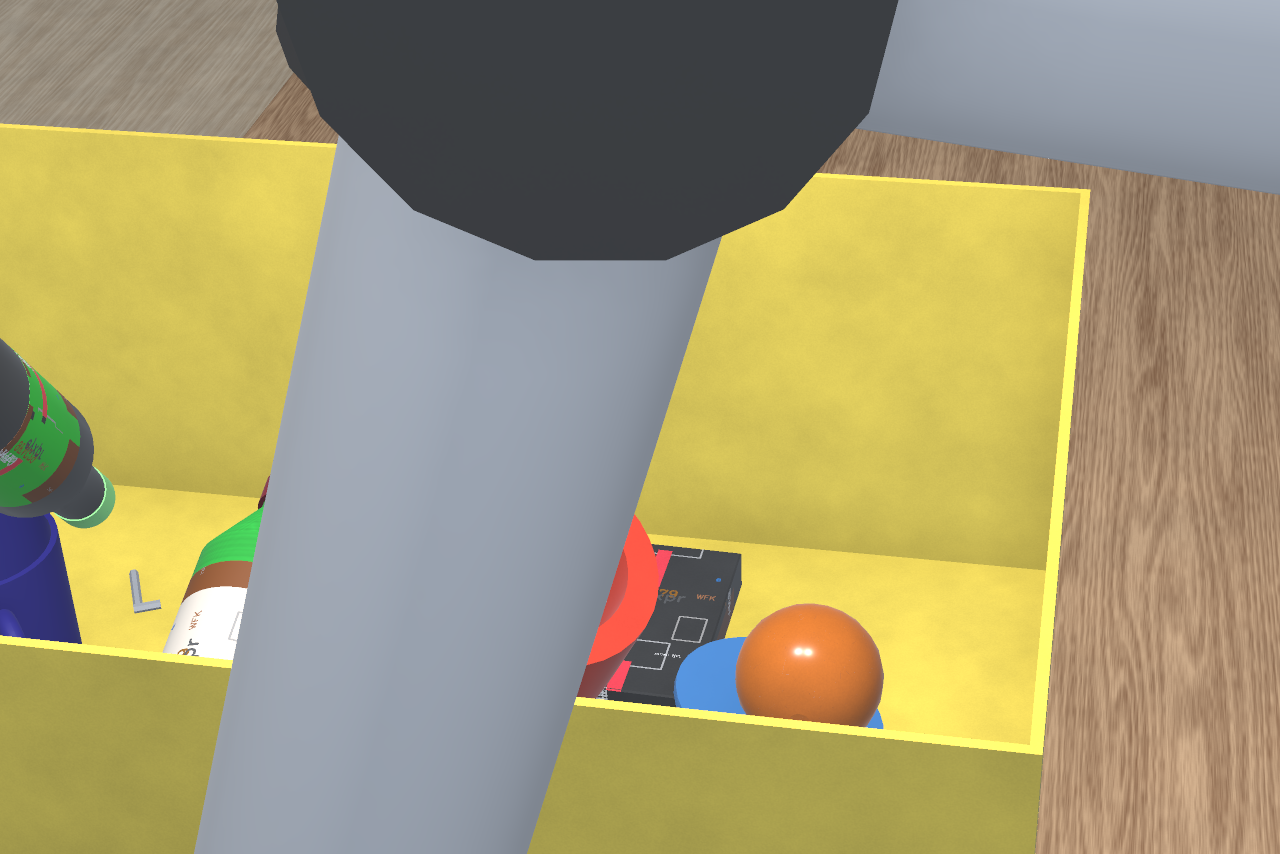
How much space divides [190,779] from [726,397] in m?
0.42

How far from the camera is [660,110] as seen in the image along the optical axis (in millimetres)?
406

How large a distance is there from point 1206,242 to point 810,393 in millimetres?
443

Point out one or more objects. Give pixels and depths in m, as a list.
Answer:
- hex key [138, 596]: 1.165 m

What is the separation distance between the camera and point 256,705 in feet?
1.75

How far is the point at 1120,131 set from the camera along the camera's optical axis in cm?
42.5

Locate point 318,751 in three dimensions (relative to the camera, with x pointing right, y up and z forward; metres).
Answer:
(-0.075, -0.075, 0.524)

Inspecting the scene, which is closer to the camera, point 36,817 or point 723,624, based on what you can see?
point 36,817

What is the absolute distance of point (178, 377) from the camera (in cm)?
121.0

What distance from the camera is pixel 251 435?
48.08 inches

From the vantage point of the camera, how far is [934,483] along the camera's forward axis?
1149 millimetres

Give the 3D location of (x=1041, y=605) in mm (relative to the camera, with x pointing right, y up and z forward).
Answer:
(202, -90, 1139)

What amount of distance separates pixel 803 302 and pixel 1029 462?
141 millimetres

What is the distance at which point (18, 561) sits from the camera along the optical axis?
1102 millimetres

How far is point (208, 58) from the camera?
348.5 centimetres

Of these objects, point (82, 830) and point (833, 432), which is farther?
point (833, 432)

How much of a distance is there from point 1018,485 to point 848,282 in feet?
0.46
